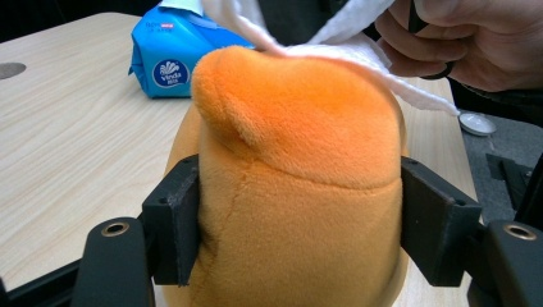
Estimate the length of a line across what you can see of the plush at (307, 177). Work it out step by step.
Real span ≈ 5.6 cm
Edge pixels: (200, 177), (400, 177)
Span in pixels = 400 - 200 = 200 px
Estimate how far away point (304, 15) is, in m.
0.096
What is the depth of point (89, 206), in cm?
19.3
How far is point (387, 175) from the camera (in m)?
0.073
